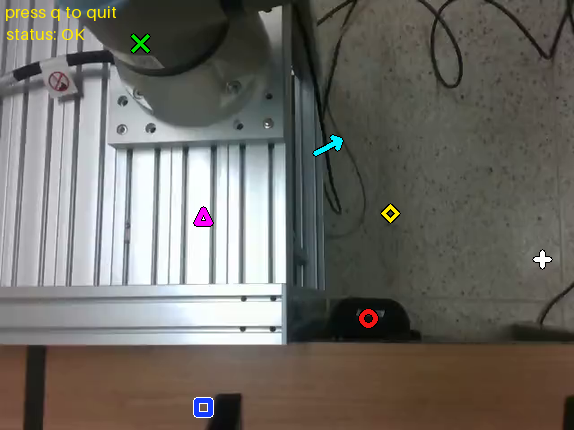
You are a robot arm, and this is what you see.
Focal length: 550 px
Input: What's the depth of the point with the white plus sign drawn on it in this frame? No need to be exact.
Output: About 124 cm from the camera.
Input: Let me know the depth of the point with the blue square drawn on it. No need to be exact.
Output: Its depth is about 59 cm.
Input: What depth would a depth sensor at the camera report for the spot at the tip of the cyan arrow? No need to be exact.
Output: Close to 134 cm.
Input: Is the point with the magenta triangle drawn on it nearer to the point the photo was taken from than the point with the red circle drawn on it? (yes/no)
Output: Yes
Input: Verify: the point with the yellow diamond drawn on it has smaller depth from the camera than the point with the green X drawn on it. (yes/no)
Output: No
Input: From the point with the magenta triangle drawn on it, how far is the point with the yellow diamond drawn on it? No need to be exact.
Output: ~80 cm
